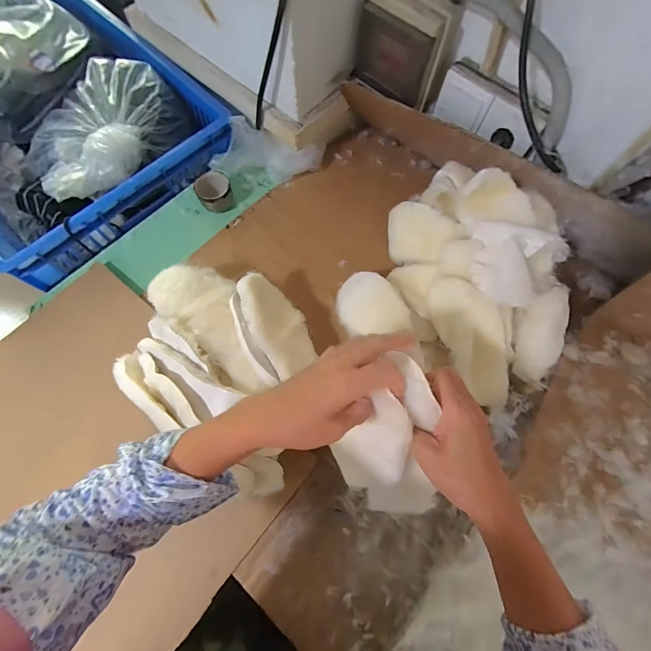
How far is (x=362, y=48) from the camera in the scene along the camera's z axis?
1.808ft

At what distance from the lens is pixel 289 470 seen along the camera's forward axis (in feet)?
1.57

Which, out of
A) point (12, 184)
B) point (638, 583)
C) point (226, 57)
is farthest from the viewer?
point (12, 184)

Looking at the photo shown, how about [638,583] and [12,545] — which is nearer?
[12,545]

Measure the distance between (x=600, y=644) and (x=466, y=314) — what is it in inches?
12.85

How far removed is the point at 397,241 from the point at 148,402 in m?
0.44

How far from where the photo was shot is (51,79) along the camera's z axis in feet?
2.15

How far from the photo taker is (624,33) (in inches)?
16.05

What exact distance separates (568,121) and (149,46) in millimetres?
783

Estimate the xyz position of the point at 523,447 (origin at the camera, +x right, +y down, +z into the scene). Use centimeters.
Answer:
(25.7, 15.9, 43.4)

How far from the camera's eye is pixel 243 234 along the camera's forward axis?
60.2 centimetres

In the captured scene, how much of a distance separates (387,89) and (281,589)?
0.78 m

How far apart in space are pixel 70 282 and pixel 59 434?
370 millimetres

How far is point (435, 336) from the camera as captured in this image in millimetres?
487

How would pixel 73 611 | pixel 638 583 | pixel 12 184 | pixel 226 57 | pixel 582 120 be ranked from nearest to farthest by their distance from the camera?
1. pixel 73 611
2. pixel 638 583
3. pixel 582 120
4. pixel 226 57
5. pixel 12 184

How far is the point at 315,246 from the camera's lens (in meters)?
0.59

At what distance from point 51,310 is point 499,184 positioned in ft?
2.51

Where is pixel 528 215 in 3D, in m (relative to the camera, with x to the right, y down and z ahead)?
(0.285, -0.155, 0.470)

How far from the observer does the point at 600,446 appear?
0.43 meters

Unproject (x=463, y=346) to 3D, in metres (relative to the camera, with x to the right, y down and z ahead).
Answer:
(0.192, 0.029, 0.463)

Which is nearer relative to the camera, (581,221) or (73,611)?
(73,611)

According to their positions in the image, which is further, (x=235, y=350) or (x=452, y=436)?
(x=235, y=350)

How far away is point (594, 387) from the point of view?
461 millimetres
